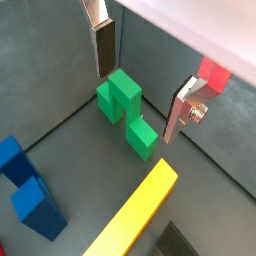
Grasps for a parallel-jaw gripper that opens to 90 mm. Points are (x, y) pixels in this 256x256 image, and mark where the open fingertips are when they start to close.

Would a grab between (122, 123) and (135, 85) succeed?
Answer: Yes

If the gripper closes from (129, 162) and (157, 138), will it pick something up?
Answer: No

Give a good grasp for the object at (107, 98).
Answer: [[124, 117], [142, 99]]

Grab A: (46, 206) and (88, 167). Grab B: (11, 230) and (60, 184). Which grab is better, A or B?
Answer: B

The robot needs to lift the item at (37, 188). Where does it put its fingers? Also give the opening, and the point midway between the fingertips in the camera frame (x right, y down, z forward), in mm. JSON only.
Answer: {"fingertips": [[14, 228], [57, 185]], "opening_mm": 62, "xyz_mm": [-119, 79, 212]}

